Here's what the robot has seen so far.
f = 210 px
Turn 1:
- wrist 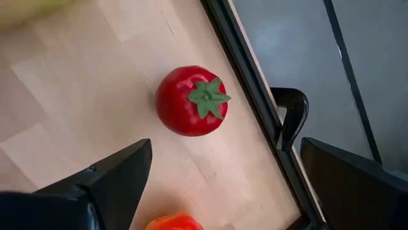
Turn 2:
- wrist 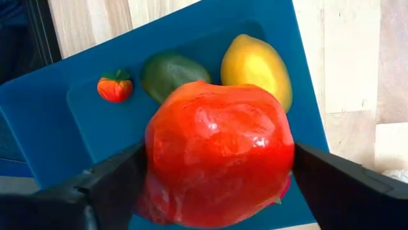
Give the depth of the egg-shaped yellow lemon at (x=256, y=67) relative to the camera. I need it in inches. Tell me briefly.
6.2in from the camera.

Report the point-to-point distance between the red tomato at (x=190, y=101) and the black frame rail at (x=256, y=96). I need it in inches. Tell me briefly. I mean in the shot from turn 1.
Close to 4.3in.

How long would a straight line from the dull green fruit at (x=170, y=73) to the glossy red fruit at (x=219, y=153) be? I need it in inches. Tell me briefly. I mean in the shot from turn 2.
Best guess: 4.3in.

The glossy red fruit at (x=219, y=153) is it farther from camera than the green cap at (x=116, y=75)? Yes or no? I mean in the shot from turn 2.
No

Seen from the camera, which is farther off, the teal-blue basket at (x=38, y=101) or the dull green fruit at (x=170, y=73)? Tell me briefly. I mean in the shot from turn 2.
Farther: the teal-blue basket

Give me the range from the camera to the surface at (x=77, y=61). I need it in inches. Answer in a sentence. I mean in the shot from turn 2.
I'd say 6.9in.

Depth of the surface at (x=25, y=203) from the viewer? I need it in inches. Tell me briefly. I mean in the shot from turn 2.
Around 1.6in.

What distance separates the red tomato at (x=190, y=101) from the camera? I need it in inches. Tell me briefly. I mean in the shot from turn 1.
Close to 7.1in.

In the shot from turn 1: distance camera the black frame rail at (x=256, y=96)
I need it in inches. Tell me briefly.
10.2in, roughly.

